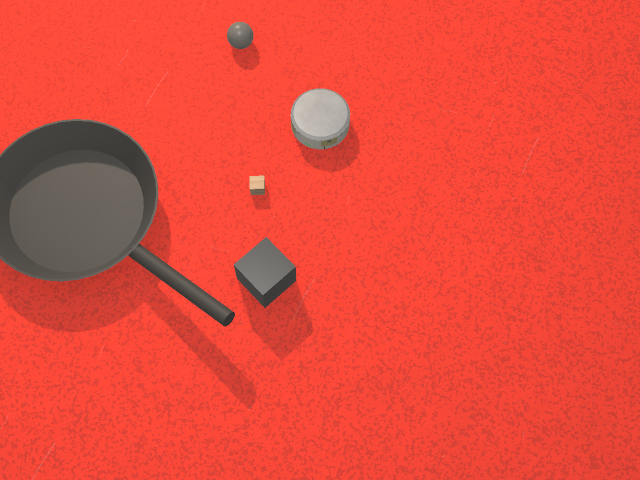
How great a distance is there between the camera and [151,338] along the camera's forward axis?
1135 millimetres

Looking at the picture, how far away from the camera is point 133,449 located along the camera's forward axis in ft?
3.550

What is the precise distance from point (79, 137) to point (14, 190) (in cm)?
11.7

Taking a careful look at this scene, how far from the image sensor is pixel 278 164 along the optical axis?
123.0 cm

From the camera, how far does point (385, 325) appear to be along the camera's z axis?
1145 millimetres

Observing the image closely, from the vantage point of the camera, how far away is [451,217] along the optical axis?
1.203 m

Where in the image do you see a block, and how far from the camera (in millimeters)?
(257,185), 1195 millimeters

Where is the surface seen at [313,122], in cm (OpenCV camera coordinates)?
(-0.9, -16.6, 121.6)

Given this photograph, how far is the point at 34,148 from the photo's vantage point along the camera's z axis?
3.962 ft

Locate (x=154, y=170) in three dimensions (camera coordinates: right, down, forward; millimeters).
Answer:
(-226, -95, 1175)

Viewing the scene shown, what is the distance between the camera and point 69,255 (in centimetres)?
117.2

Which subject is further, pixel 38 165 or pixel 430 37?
pixel 430 37

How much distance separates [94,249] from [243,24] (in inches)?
15.64

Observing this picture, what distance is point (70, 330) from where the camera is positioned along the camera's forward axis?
3.732ft

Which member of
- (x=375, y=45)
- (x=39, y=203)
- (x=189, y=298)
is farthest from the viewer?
(x=375, y=45)

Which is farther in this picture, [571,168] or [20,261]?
[571,168]

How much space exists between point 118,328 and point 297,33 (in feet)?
1.709

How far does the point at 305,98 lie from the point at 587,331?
19.89 inches

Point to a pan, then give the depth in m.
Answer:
[83, 207], 1.198 m
